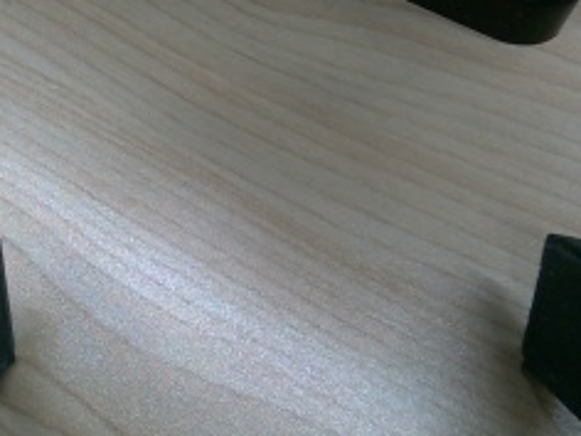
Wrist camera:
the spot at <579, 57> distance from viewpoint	0.14 metres
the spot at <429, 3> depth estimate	0.14 metres
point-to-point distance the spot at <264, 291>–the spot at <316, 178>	0.03 metres
